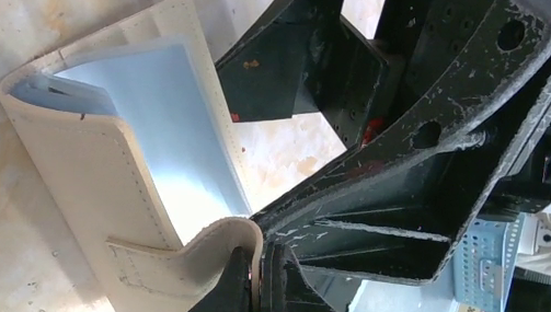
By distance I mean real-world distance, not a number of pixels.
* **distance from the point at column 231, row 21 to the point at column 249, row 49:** 5.5 cm
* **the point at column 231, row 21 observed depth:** 26.4 cm
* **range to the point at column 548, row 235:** 134.7 cm
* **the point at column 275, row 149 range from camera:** 31.2 cm
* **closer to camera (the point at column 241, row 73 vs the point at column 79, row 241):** the point at column 79, row 241
